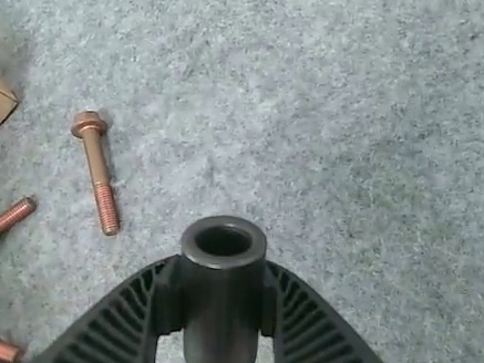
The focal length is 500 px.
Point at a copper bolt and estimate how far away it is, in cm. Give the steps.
Pixel: (90, 126)
Opposite edges: (86, 110), (102, 230)
Size in the image = sqrt((102 - 86)^2 + (230 - 110)^2) = 121 px
Real size ≈ 7.1 cm
Distance = focal length * real size / size in the image = 500 * 7.1 / 121 = 29.3 cm
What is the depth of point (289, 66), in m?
0.272
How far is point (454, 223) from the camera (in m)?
0.218
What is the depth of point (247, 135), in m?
0.268
